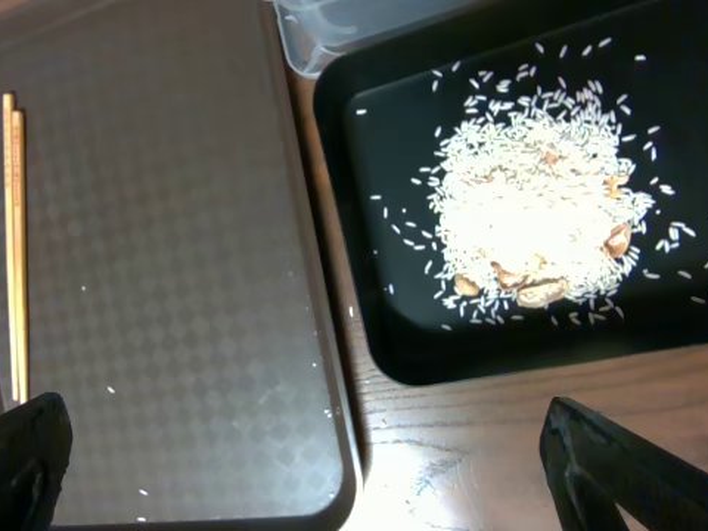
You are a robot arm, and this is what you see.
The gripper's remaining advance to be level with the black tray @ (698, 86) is 19.4 centimetres.
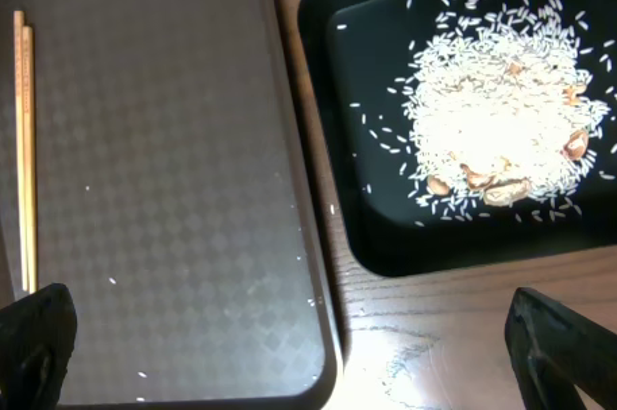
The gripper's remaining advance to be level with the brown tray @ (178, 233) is 21.4 centimetres.
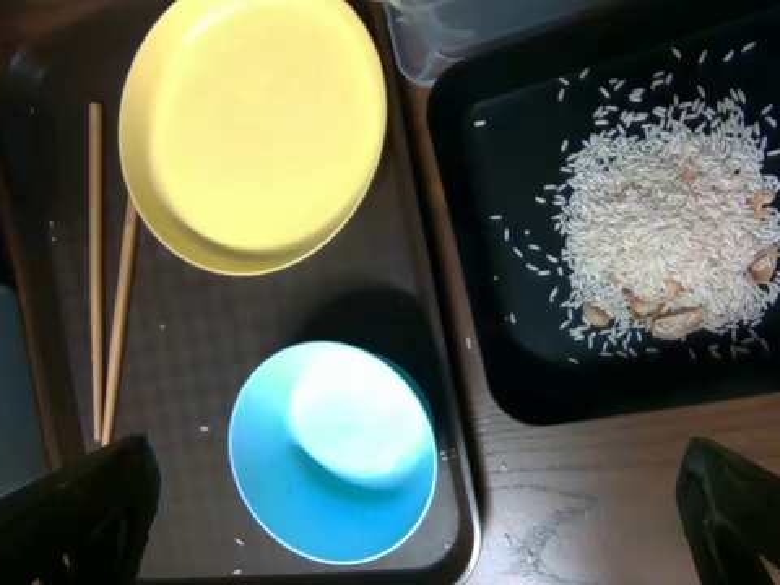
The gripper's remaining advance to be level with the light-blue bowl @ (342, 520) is 15.1 centimetres.
